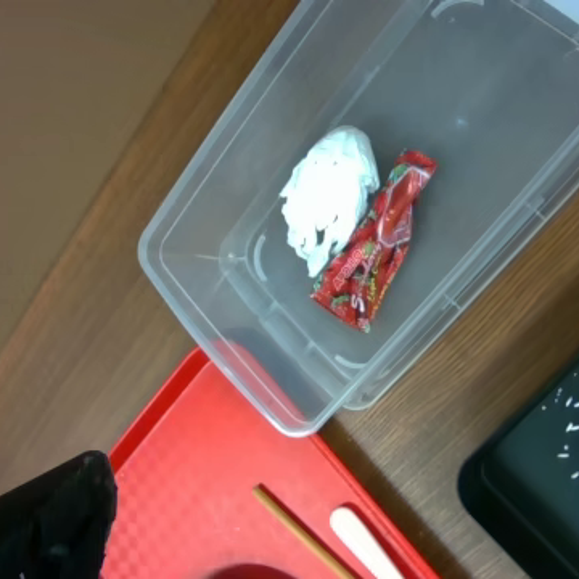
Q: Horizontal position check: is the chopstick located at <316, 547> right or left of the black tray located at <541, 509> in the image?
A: left
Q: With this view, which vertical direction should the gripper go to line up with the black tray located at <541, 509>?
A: down
